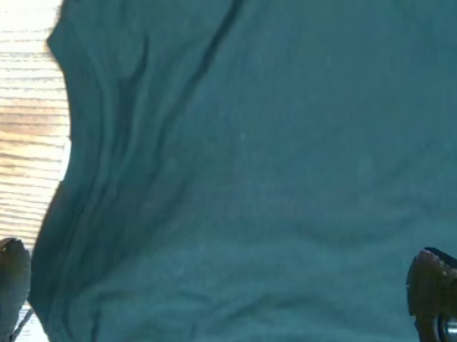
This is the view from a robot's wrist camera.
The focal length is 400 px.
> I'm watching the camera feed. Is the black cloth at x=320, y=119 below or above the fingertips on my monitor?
Above
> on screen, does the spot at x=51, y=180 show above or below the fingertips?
Above
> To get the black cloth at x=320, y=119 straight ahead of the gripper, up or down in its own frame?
Down
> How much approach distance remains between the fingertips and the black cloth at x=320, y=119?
213 mm
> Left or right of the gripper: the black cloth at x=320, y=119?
Right
